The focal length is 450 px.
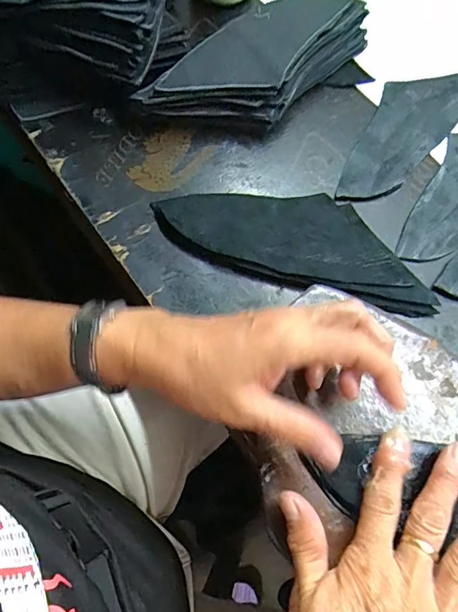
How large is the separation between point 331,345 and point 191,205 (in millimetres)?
171

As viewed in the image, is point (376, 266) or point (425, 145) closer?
point (376, 266)

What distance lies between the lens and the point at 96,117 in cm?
38.7

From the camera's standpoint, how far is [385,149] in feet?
1.280

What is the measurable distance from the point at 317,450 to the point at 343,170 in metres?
0.238

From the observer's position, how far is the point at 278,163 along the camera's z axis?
0.384m

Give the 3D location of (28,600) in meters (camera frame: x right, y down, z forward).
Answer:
(-0.091, 0.133, 0.199)

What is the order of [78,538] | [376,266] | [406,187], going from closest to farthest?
[78,538]
[376,266]
[406,187]

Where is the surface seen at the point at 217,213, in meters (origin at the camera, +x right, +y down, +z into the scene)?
(-0.009, -0.071, 0.349)

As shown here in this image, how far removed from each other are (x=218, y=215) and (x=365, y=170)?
0.438ft

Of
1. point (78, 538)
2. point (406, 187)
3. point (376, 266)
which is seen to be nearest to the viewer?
point (78, 538)

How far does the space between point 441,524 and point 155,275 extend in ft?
0.803

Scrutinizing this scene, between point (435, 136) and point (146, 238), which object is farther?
point (435, 136)

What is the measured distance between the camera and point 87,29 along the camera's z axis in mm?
344

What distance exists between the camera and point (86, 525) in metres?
0.294

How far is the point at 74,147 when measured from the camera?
1.262ft

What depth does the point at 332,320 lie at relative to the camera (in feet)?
0.850

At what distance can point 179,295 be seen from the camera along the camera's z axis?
13.38 inches

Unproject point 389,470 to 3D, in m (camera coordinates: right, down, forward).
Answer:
(0.095, 0.097, 0.266)

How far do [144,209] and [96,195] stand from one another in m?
0.043

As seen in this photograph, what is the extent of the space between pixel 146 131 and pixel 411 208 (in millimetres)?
228

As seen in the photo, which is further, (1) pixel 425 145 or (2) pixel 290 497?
(1) pixel 425 145

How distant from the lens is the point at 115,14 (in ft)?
1.100
